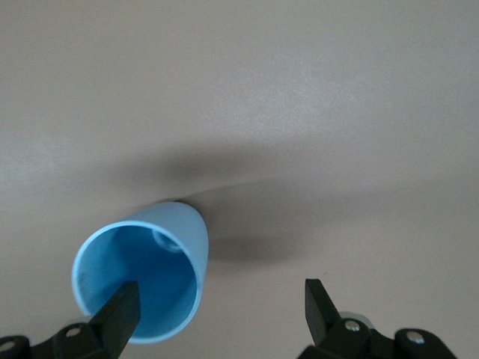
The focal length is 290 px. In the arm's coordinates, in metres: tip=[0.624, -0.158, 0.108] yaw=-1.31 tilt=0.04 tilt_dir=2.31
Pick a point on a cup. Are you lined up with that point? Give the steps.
Cup: pixel (155, 248)
Going straight down, the gripper lands at: (233, 227)
Error right in the picture: about -0.071 m
Error up in the picture: about -0.015 m
Picture right, in the arm's axes = (cos(yaw), sin(yaw)) = (cos(-1.31), sin(-1.31)) = (0.258, -0.966)
Picture up, in the arm's axes = (-sin(yaw), cos(yaw)) = (0.966, 0.258)
Move = error right * picture right + error up * picture up = -0.071 * (0.258, -0.966) + (-0.015) * (0.966, 0.258) = (-0.033, 0.065) m
New position = tip + move = (0.624, -0.158) + (-0.033, 0.065) = (0.591, -0.093) m
Distance to move = sqrt((-0.033)^2 + 0.065^2) = 0.073 m
Lined up (within 0.02 m)? 0.073 >= 0.02, so no
